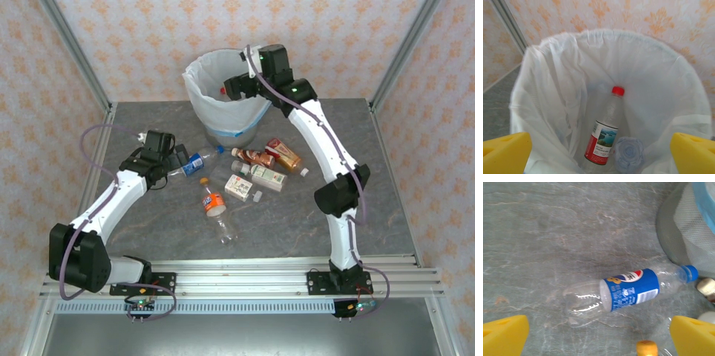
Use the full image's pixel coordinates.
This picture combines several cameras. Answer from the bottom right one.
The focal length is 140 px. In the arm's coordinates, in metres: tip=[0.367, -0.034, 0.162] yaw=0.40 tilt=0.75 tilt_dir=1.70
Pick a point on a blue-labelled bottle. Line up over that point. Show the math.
Blue-labelled bottle: pixel (629, 291)
Going straight down, the gripper lands at: (579, 313)
Error right in the image ≈ 0.064 m
Error up in the image ≈ 0.031 m
Image right, in the arm's axes = (cos(yaw), sin(yaw)) = (cos(0.40), sin(0.40)) = (0.921, 0.389)
Image up, in the arm's axes = (-sin(yaw), cos(yaw)) = (-0.389, 0.921)
Move = error right × image right + error up × image up = 0.064 × (0.921, 0.389) + 0.031 × (-0.389, 0.921) = (0.047, 0.053) m
New position = tip + move = (0.367, -0.034) + (0.047, 0.053) = (0.414, 0.019) m
Distance to move = √(0.047² + 0.053²) = 0.071 m
Lined up before moving (within 0.02 m)? 0.071 ≥ 0.02, so no
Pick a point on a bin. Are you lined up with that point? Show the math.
Bin: pixel (680, 236)
Going straight down, the gripper lands at: (579, 313)
Error right in the image ≈ 0.172 m
Error up in the image ≈ 0.128 m
Image right, in the arm's axes = (cos(yaw), sin(yaw)) = (cos(0.40), sin(0.40)) = (0.921, 0.389)
Image up, in the arm's axes = (-sin(yaw), cos(yaw)) = (-0.389, 0.921)
Move = error right × image right + error up × image up = 0.172 × (0.921, 0.389) + 0.128 × (-0.389, 0.921) = (0.109, 0.185) m
New position = tip + move = (0.367, -0.034) + (0.109, 0.185) = (0.476, 0.151) m
Distance to move = √(0.109² + 0.185²) = 0.215 m
Lined up (within 0.02 m)? 0.215 ≥ 0.02, so no
